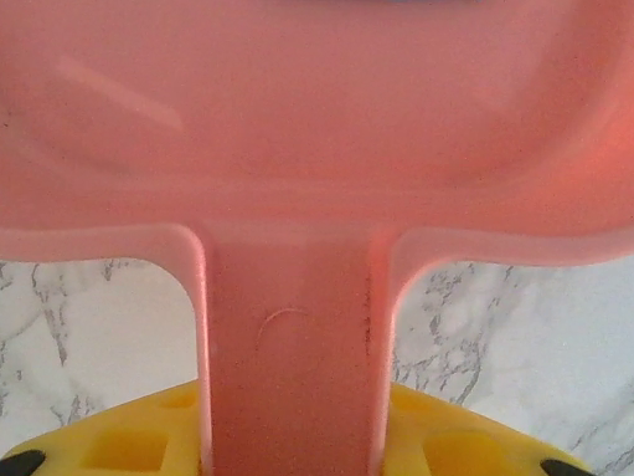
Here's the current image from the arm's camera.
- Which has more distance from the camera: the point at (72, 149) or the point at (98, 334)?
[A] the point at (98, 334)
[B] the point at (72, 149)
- [A]
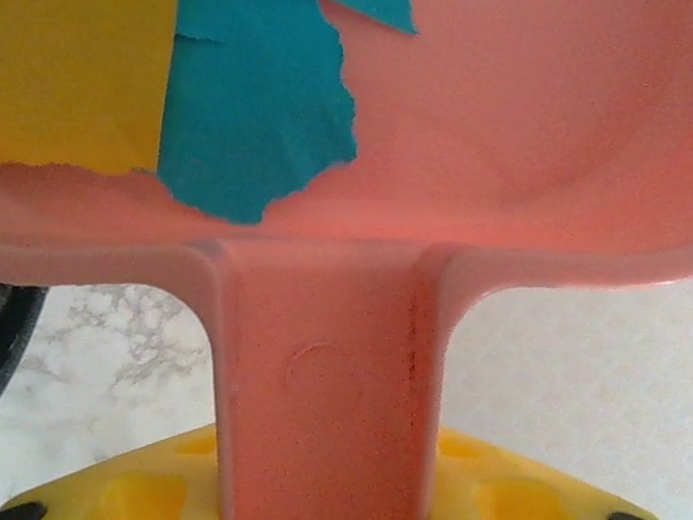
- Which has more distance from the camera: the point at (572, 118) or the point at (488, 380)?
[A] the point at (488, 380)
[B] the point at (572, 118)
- [A]
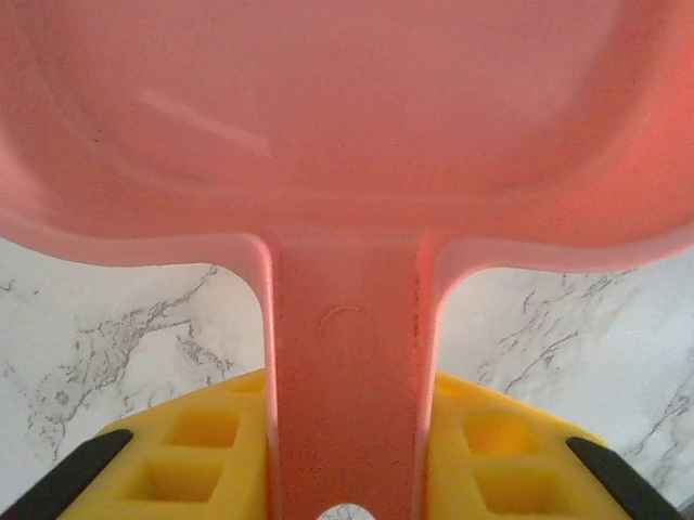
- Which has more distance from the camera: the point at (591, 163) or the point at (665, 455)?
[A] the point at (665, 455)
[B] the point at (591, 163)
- [A]
